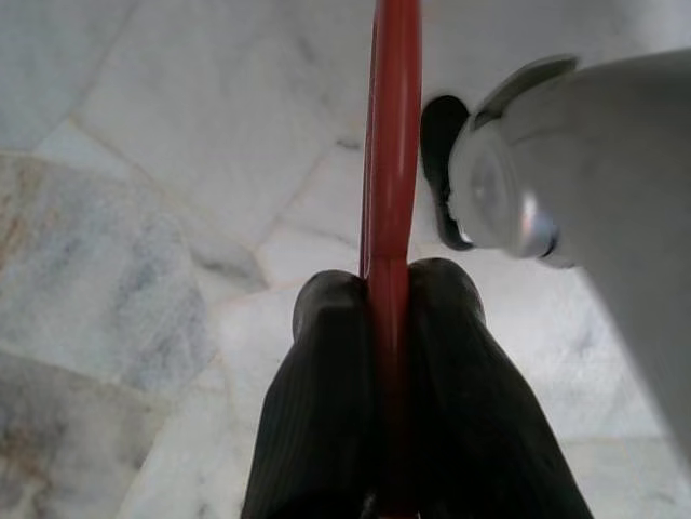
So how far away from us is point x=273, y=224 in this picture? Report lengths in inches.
About 24.1 in.

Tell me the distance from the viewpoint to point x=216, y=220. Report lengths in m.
About 0.618 m.

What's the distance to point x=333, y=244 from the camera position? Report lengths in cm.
About 61.0 cm.

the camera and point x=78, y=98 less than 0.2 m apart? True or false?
False.

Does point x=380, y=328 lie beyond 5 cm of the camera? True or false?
True.

